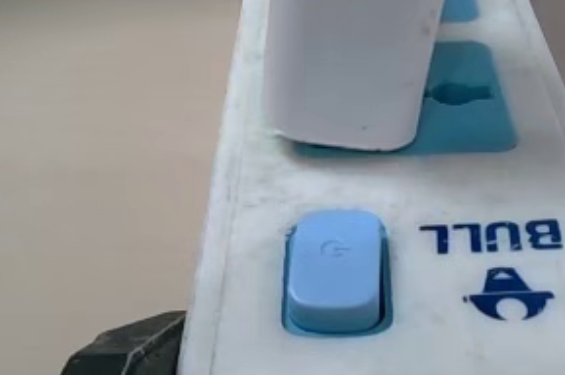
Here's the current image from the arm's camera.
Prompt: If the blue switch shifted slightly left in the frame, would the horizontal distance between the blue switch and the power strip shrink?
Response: no

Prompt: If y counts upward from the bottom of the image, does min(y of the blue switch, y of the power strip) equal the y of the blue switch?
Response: no

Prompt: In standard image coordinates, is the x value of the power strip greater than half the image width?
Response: yes

